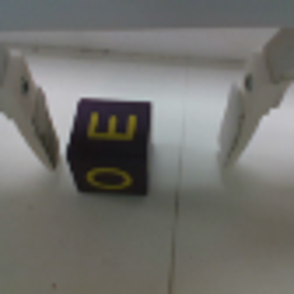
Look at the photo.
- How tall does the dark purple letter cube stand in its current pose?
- 3.5 cm.
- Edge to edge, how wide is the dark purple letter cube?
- 3.4 cm.
